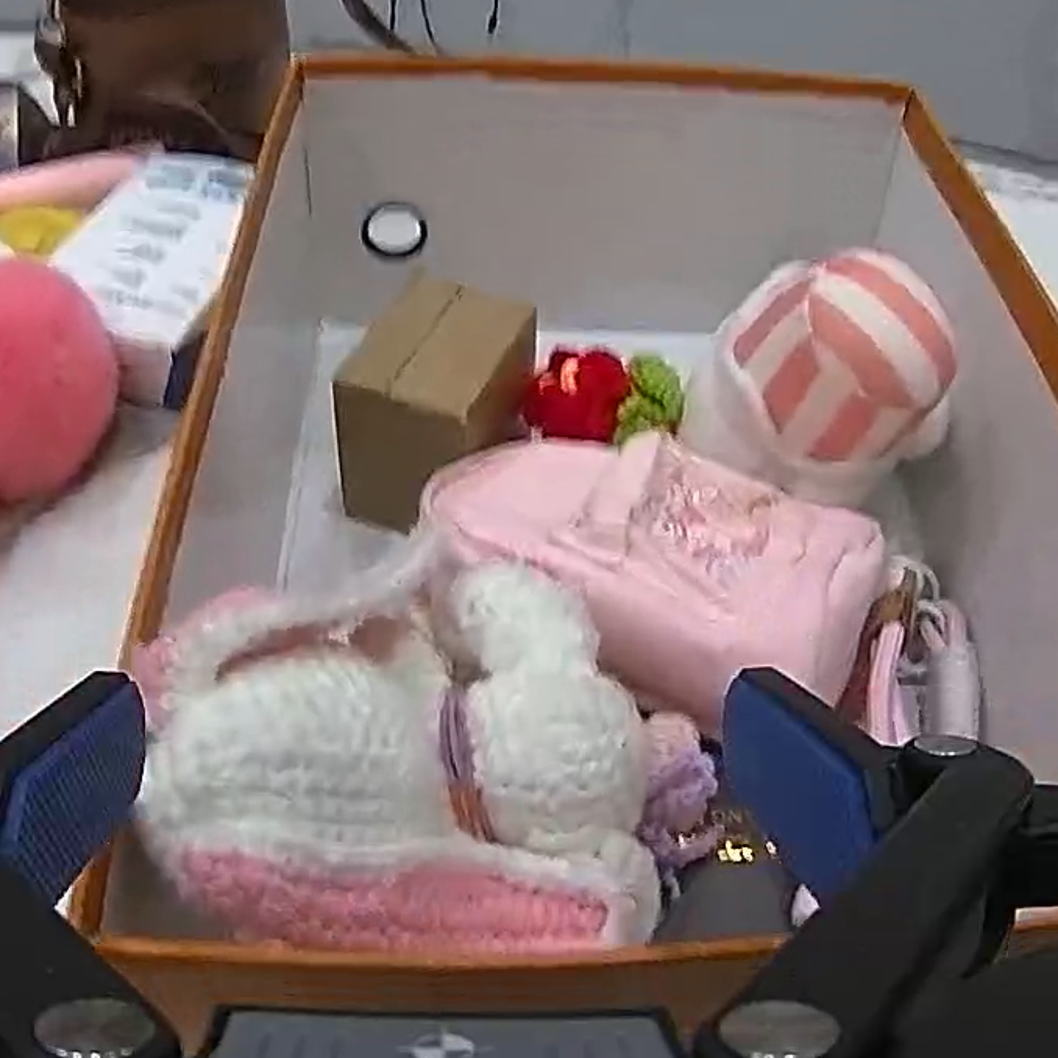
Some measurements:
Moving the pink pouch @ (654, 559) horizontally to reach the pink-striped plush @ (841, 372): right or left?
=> Right
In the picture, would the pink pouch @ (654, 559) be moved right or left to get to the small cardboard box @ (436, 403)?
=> Left
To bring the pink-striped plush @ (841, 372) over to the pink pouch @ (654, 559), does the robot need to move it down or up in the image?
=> Down
